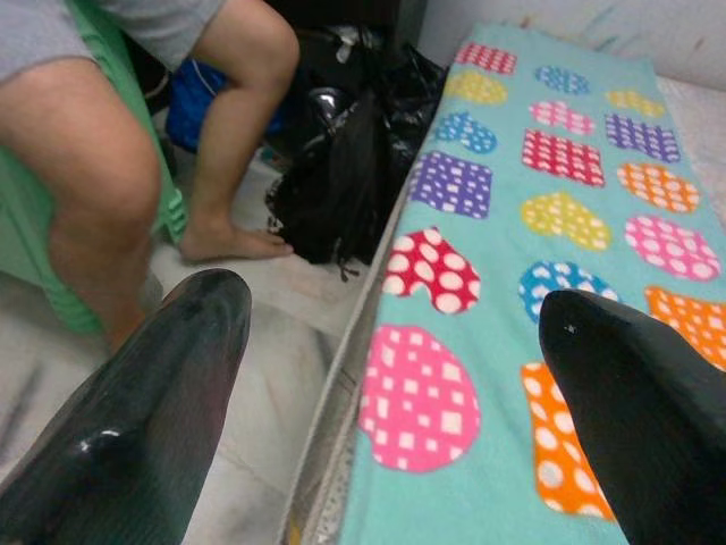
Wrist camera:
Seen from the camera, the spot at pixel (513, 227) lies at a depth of 60 centimetres.
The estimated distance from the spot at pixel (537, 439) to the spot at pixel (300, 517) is 20 centimetres.
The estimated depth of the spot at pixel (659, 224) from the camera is 67 centimetres.
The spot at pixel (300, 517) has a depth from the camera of 35 centimetres.
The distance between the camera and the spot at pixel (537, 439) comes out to 39 centimetres.
